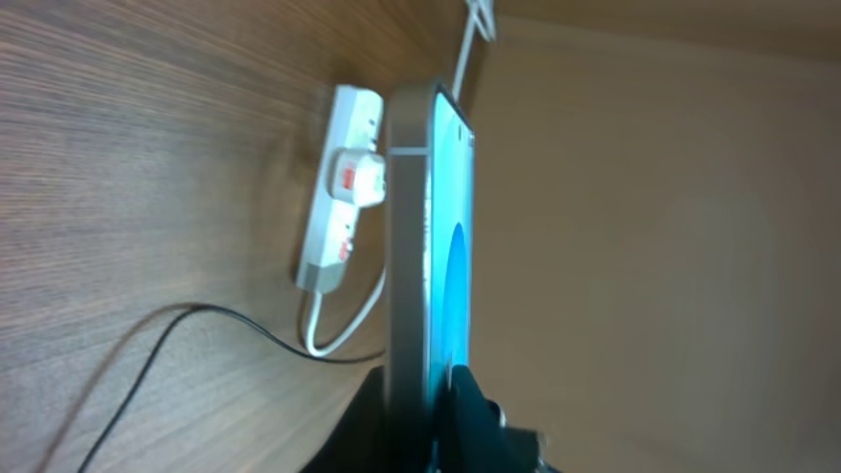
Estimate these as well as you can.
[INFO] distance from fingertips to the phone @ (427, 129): 6 cm
